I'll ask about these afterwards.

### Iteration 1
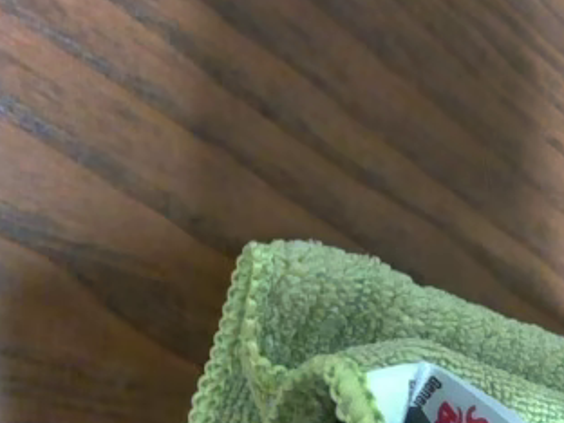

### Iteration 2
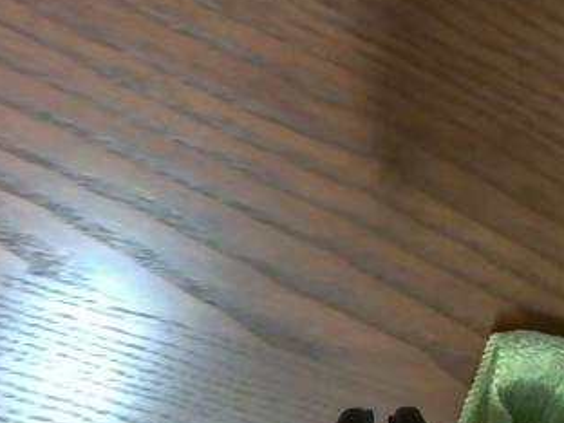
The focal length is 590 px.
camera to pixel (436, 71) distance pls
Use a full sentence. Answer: The camera sees pixel (436, 71) at a depth of 7.0 inches.
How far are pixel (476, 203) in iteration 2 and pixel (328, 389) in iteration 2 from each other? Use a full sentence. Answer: In the real scene, pixel (476, 203) in iteration 2 and pixel (328, 389) in iteration 2 are separated by 3.2 inches, point to point.
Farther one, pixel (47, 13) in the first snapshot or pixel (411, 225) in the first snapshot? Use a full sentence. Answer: Of pixel (47, 13) in the first snapshot and pixel (411, 225) in the first snapshot, the one farther from the camera is pixel (411, 225) in the first snapshot.
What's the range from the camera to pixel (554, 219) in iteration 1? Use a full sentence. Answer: The depth at pixel (554, 219) in iteration 1 is 5.3 inches.
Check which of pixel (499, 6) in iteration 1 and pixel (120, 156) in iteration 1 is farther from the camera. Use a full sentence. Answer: Between pixel (499, 6) in iteration 1 and pixel (120, 156) in iteration 1, the greater distance from the camera belongs to pixel (499, 6) in iteration 1.
